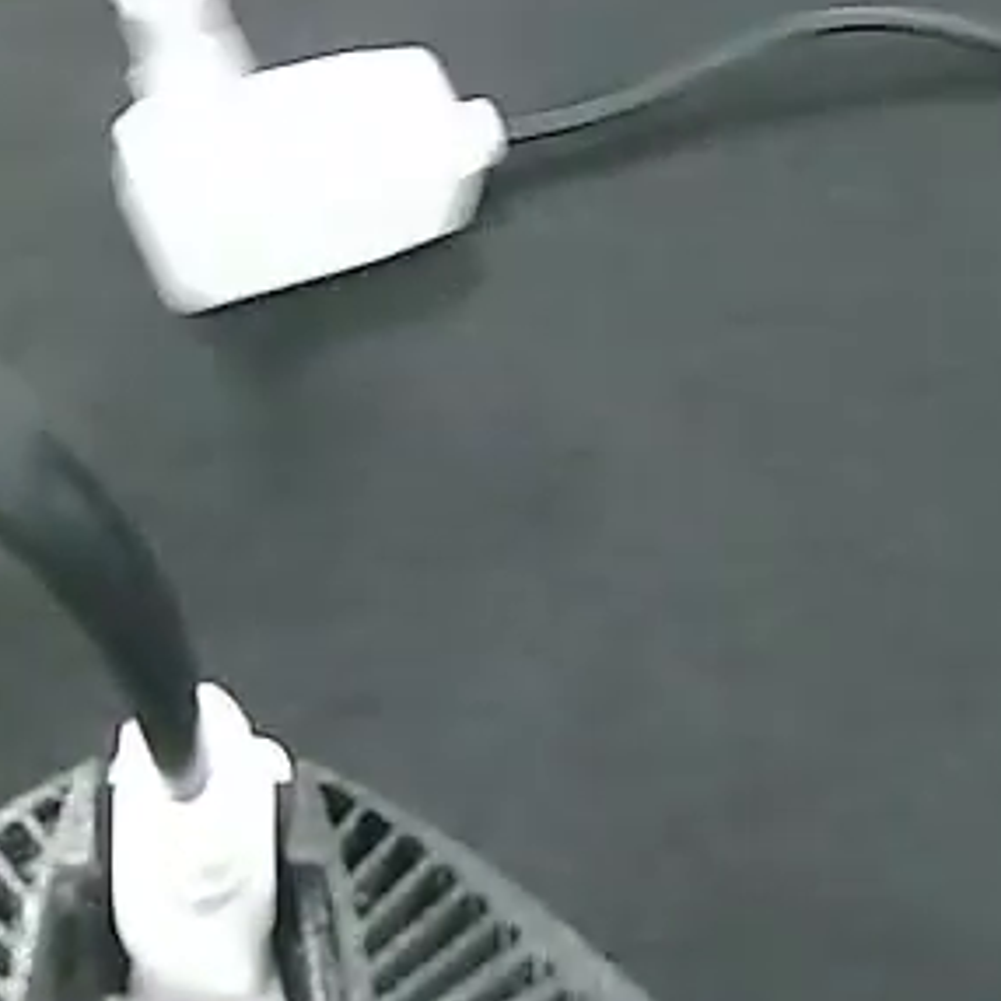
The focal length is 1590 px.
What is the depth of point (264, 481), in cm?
24.2
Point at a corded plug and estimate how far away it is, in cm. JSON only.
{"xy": [187, 929], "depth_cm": 12.3}
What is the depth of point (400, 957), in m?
0.107
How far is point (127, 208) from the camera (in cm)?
26.0
